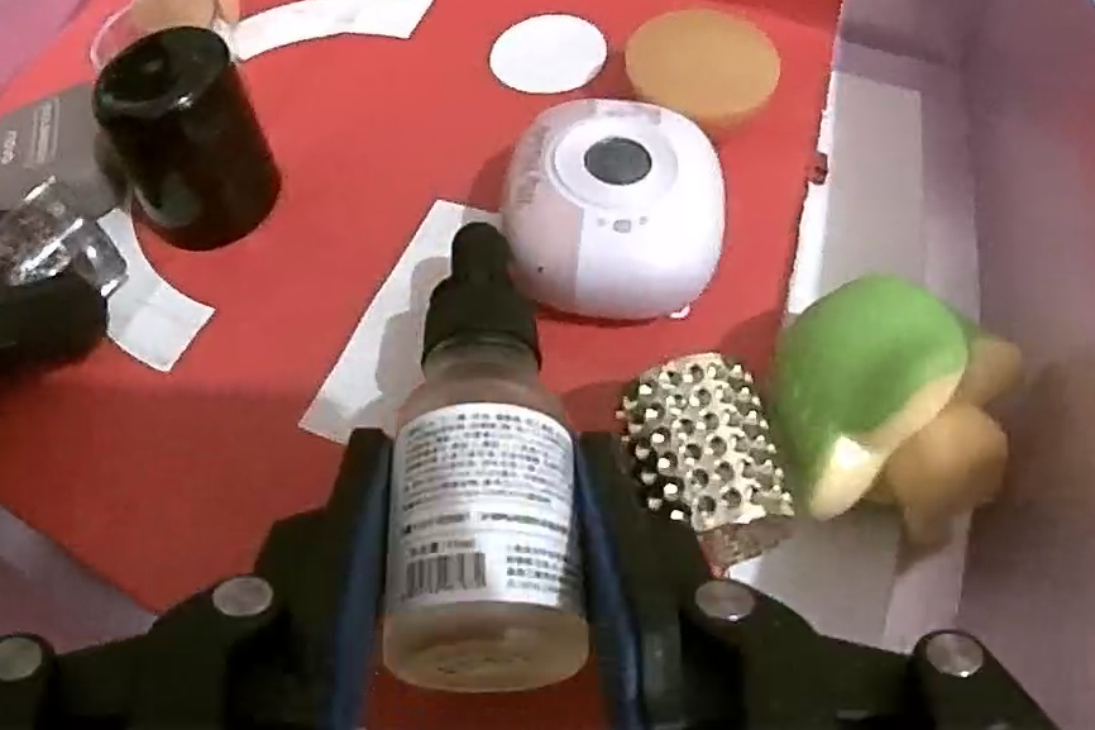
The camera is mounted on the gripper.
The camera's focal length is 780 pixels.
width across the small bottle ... 1.0 in
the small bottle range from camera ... 3.7 in
